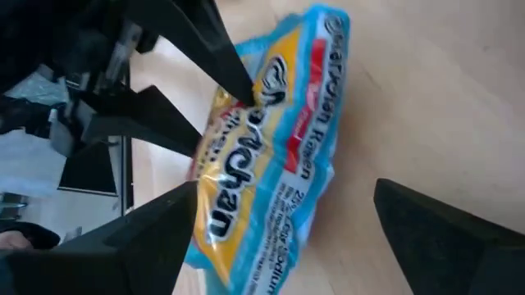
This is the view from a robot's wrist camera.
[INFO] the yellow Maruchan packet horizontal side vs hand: Left
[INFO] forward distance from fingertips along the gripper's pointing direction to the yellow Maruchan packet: 1.0 centimeters
